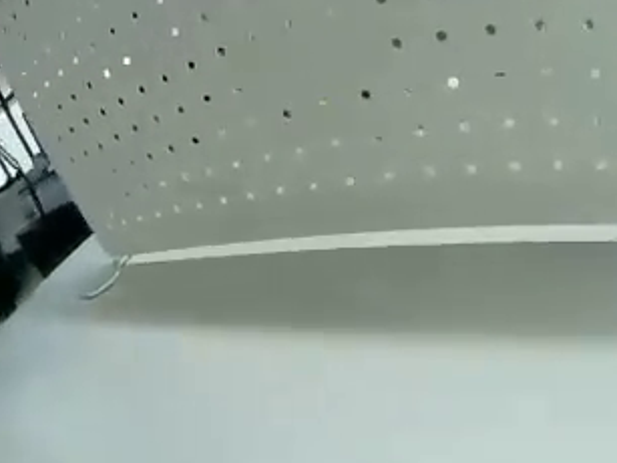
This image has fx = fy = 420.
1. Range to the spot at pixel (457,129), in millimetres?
220 millimetres, roughly.
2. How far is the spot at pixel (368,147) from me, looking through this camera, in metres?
It's 0.248 metres away.
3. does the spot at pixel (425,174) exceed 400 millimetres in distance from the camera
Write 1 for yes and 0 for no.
0
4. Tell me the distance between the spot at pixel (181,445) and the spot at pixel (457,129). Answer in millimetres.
221 millimetres or so.
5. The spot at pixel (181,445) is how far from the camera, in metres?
Close to 0.189 metres.
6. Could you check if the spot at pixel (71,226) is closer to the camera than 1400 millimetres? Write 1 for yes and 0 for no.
0
